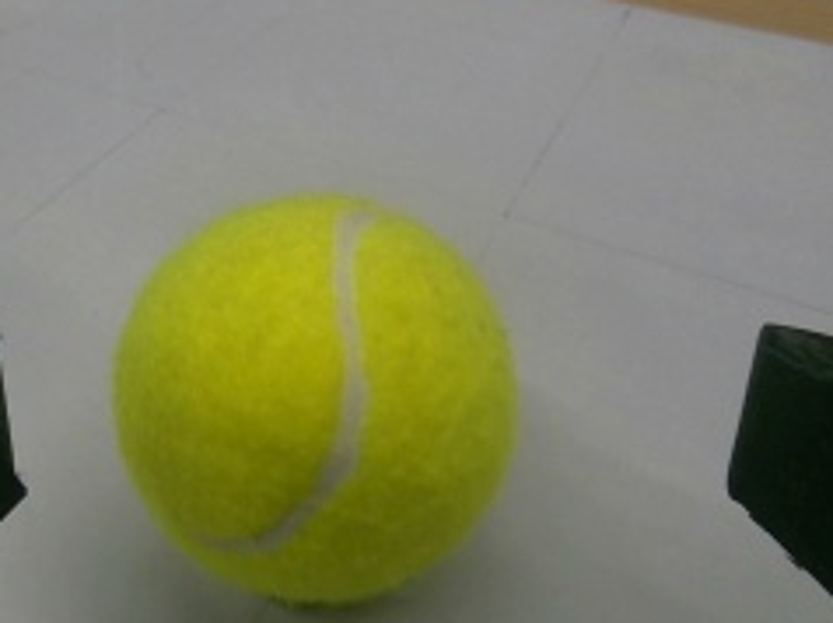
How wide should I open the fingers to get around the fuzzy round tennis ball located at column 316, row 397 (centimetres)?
My estimate is 5.8 centimetres.

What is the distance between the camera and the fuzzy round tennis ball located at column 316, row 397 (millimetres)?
Looks like 98 millimetres.

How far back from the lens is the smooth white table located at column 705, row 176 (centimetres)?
About 22.5 centimetres from the camera.

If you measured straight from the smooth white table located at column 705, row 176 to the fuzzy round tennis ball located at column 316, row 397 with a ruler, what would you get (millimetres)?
Around 181 millimetres.

